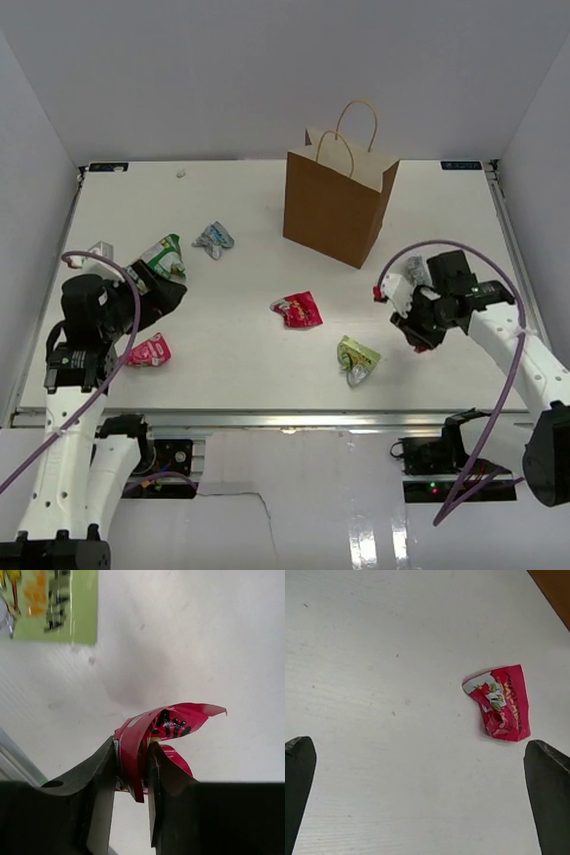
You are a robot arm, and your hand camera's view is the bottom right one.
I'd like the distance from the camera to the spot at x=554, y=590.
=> about 49.5 cm
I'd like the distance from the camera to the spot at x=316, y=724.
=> about 32.0 cm
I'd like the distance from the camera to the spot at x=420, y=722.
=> about 38.2 cm
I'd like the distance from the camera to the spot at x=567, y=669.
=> about 53.2 cm
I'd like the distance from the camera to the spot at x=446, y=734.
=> about 40.1 cm
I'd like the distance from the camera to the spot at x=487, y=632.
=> about 44.2 cm
